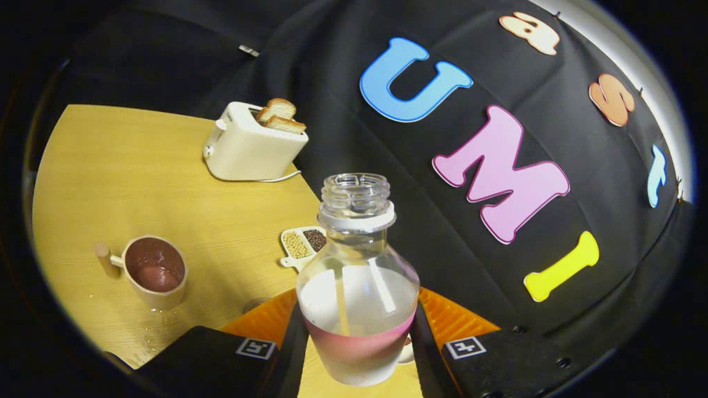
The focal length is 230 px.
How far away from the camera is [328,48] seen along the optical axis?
0.68m

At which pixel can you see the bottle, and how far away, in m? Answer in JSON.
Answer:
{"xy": [358, 283], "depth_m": 0.094}

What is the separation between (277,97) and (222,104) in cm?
36.7

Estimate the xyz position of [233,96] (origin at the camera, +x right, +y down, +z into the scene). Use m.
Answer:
(-0.589, -0.564, 0.898)

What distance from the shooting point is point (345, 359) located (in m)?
0.10

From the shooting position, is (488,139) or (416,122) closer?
(488,139)

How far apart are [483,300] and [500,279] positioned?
95mm

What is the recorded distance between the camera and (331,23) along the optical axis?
2.180 ft

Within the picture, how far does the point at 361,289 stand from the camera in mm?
93

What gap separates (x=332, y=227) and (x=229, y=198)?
1.433 ft

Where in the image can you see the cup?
(153, 272)

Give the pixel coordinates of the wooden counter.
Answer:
[118, 171]

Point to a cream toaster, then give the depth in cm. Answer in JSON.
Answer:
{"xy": [252, 147], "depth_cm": 41.9}

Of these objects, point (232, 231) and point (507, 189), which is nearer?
point (232, 231)

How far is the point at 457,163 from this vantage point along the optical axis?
1.874ft

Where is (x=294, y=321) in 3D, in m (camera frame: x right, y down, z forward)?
(-0.030, 0.071, 0.098)

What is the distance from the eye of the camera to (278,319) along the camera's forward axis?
3.89 inches

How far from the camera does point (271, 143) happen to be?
0.45m

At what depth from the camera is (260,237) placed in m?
0.42

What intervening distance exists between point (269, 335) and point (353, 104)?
71.9 centimetres
